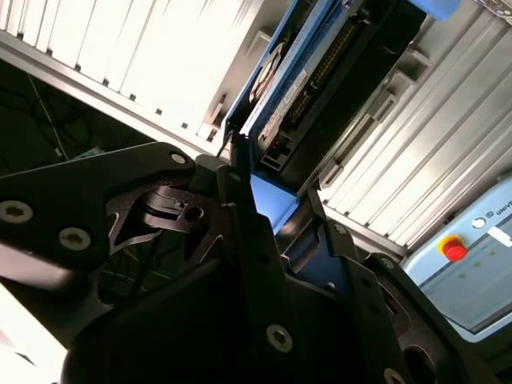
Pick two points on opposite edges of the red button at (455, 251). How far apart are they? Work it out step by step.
Physical span ≈ 3.0 cm
Edge pixels: (447, 243), (462, 258)
Apparent span = sqrt((462 - 447)^2 + (258 - 243)^2) = 21 px
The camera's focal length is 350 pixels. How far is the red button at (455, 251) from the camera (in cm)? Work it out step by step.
Depth = focal length * physical span / apparent span = 350 * 3.0 / 21 = 50.0 cm
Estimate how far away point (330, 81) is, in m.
0.128
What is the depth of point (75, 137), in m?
1.375
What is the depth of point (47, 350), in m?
0.064
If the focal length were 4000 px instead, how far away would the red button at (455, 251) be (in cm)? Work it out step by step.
Depth = focal length * physical span / apparent span = 4000 * 3.0 / 21 = 571.4 cm
